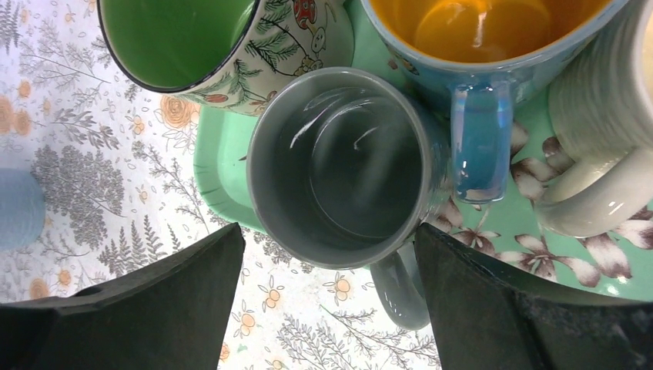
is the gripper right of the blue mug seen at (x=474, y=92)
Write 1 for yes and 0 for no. 0
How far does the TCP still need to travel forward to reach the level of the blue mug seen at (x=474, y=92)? Roughly 1 cm
